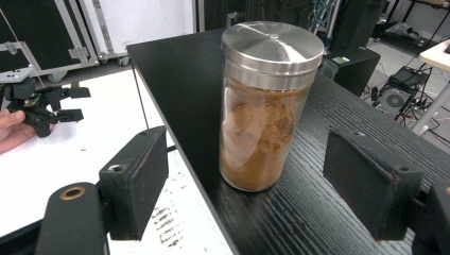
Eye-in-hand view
How wide does the hand have to open to take the shaker jar at <272, 50> (cm)? A rough figure will do. Don't use digits.
Four centimetres

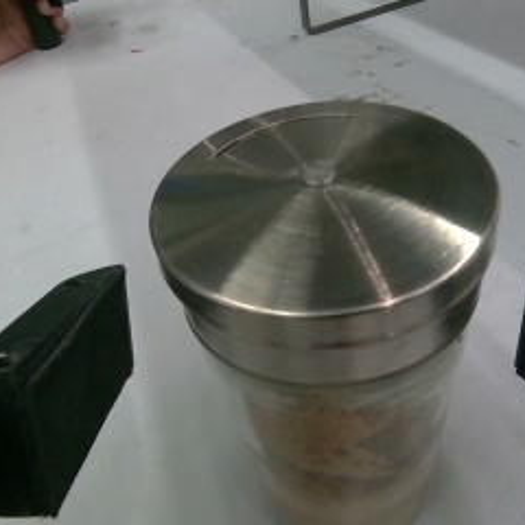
How wide does the hand have to open to take the lid at <327, 206> (cm)? A rough figure will do. Don't use digits.
Four centimetres

